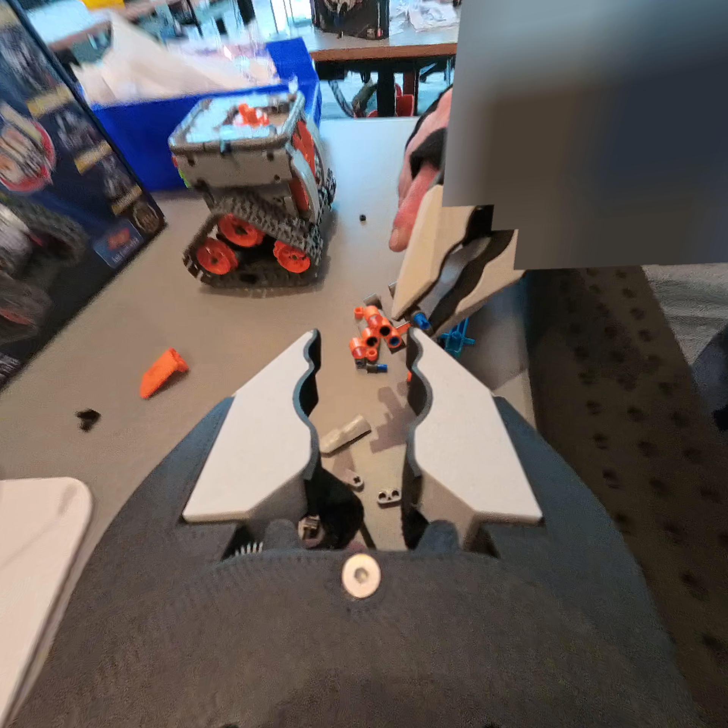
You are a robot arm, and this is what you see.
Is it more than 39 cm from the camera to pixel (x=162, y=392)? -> No.
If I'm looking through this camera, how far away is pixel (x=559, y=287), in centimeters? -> 24.5 cm.
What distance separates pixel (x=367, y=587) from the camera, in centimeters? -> 5.1 cm.
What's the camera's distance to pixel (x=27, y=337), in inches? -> 10.6 in.
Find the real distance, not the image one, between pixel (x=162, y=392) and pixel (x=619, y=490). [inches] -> 12.3 in.
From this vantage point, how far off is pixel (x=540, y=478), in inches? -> 2.7 in.
